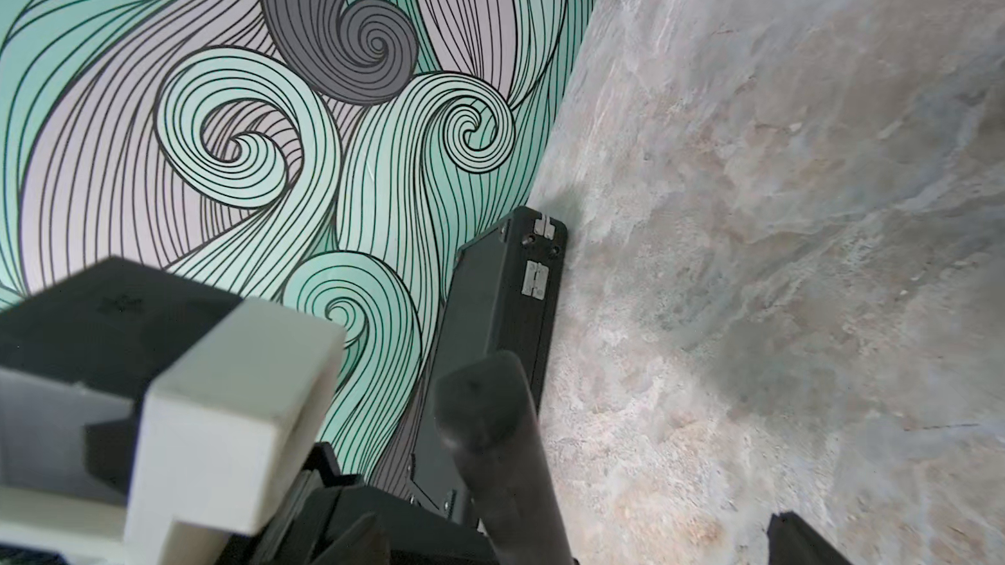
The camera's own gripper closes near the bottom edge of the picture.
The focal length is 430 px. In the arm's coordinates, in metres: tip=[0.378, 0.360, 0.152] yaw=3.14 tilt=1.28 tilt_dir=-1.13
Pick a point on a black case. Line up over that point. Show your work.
Black case: pixel (508, 269)
Spot straight below the gripper: (571, 540)
Offset right in the picture ≈ -0.224 m
Offset up in the picture ≈ 0.242 m
Picture right, in the arm's axes = (cos(yaw), sin(yaw)) = (cos(3.14), sin(3.14)) = (-1.000, 0.002)
Picture up, in the arm's axes = (-sin(yaw), cos(yaw)) = (-0.002, -1.000)
Move = offset right * picture right + offset up * picture up = -0.224 * (-1.000, 0.002) + 0.242 * (-0.002, -1.000) = (0.224, -0.242) m
Target = tip + move = (0.378, 0.360) + (0.224, -0.242) = (0.602, 0.118) m
Length of the move = sqrt(0.224^2 + (-0.242)^2) = 0.330 m
Lined up already (within 0.02 m)? 0.330 >= 0.02, so no
